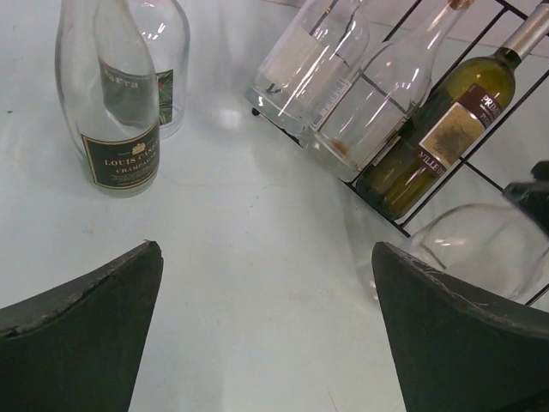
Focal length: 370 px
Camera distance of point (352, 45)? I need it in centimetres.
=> 42.4 centimetres
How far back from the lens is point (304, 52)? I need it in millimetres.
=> 429 millimetres
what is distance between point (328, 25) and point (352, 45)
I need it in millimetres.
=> 36 millimetres
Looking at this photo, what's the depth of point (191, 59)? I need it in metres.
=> 0.544 metres
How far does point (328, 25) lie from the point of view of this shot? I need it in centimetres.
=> 41.7 centimetres
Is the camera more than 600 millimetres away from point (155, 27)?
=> Nope
